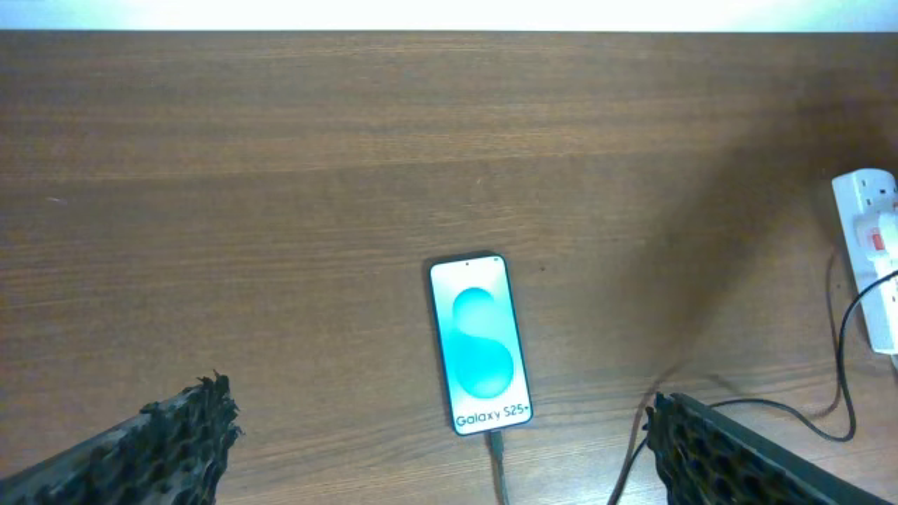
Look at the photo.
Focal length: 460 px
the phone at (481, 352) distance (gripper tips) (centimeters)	33.3
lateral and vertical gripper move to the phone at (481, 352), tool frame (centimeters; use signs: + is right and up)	[2.9, -19.6]
